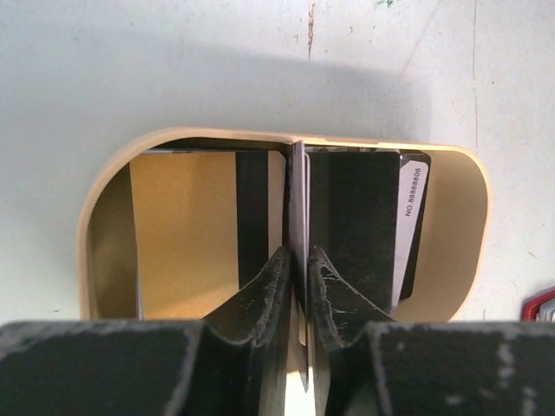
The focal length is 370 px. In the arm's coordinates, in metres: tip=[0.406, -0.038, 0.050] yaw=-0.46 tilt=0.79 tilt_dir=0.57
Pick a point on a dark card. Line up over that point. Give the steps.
Dark card: at (362, 217)
Going straight down, the gripper lands at: (261, 229)
Error right in the picture: about 0.038 m
Error up in the picture: about 0.009 m
Picture right, in the arm's axes = (cos(yaw), sin(yaw)) = (cos(-0.46), sin(-0.46)) = (0.896, -0.444)
Picture up, in the arm's axes = (-sin(yaw), cos(yaw)) = (0.444, 0.896)
Move = error right * picture right + error up * picture up = 0.038 * (0.896, -0.444) + 0.009 * (0.444, 0.896) = (0.038, -0.009) m
New position = tip + move = (0.406, -0.038) + (0.038, -0.009) = (0.444, -0.047) m
Length of the move = sqrt(0.038^2 + (-0.009)^2) = 0.039 m
Lined up before the move (within 0.02 m)? 0.039 >= 0.02, so no
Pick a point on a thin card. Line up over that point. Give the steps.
Thin card: at (298, 191)
Going straight down, the gripper lands at: (261, 229)
Error right in the picture: about 0.001 m
Error up in the picture: about 0.026 m
Picture right, in the arm's axes = (cos(yaw), sin(yaw)) = (cos(-0.46), sin(-0.46)) = (0.896, -0.444)
Picture up, in the arm's axes = (-sin(yaw), cos(yaw)) = (0.444, 0.896)
Move = error right * picture right + error up * picture up = 0.001 * (0.896, -0.444) + 0.026 * (0.444, 0.896) = (0.012, 0.023) m
New position = tip + move = (0.406, -0.038) + (0.012, 0.023) = (0.418, -0.015) m
Length of the move = sqrt(0.012^2 + 0.023^2) = 0.026 m
Lined up before the move (within 0.02 m)? 0.026 >= 0.02, so no
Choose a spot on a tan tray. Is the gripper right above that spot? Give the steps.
Tan tray: at (465, 217)
Going straight down, the gripper lands at: (261, 229)
Error right in the picture: about 0.108 m
Error up in the picture: about 0.000 m
Picture right, in the arm's axes = (cos(yaw), sin(yaw)) = (cos(-0.46), sin(-0.46)) = (0.896, -0.444)
Picture up, in the arm's axes = (-sin(yaw), cos(yaw)) = (0.444, 0.896)
Move = error right * picture right + error up * picture up = 0.108 * (0.896, -0.444) + 0.000 * (0.444, 0.896) = (0.097, -0.048) m
New position = tip + move = (0.406, -0.038) + (0.097, -0.048) = (0.503, -0.086) m
Length of the move = sqrt(0.097^2 + (-0.048)^2) = 0.108 m
Lined up (within 0.02 m)? 0.108 >= 0.02, so no
